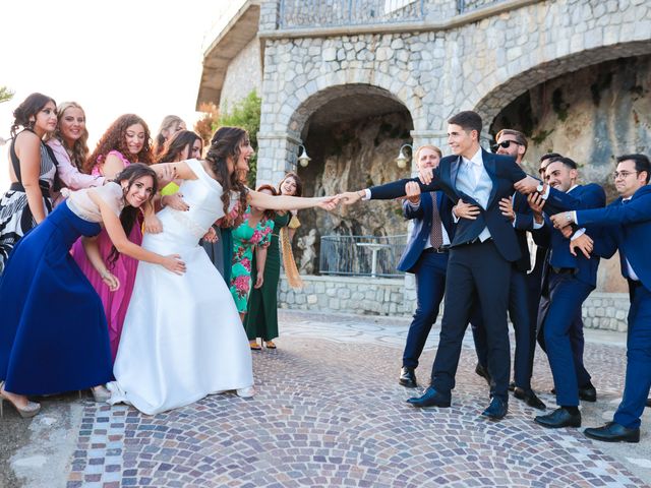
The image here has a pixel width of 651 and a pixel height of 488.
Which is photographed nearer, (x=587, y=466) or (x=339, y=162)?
(x=587, y=466)

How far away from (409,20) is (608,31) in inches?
145

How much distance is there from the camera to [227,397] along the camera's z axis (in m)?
3.34

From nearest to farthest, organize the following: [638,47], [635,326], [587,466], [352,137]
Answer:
[587,466] → [635,326] → [638,47] → [352,137]

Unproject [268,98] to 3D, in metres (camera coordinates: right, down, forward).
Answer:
(-1.25, -3.18, 11.51)

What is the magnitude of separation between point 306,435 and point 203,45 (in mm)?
17674

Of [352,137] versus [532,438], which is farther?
[352,137]

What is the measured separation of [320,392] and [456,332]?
1.01 metres

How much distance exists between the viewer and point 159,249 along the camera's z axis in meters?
3.40

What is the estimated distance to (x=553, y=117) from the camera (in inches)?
447

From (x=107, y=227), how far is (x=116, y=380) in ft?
3.06

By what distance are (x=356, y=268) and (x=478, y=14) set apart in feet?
20.3

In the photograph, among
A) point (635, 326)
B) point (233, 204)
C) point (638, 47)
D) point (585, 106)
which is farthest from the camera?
point (585, 106)

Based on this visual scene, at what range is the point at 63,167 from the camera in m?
3.70

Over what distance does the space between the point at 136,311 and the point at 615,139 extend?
1038 centimetres

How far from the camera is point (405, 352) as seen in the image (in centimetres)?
419

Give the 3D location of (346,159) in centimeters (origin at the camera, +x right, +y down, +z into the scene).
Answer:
(63, -258, 1605)

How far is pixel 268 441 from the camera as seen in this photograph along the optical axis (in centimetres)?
271

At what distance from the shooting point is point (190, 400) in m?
3.16

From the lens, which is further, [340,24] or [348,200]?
[340,24]

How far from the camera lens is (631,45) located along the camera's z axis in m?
8.44

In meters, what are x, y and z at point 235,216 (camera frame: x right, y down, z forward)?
(-0.70, -0.22, 4.10)

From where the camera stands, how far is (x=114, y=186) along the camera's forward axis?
3.23 meters
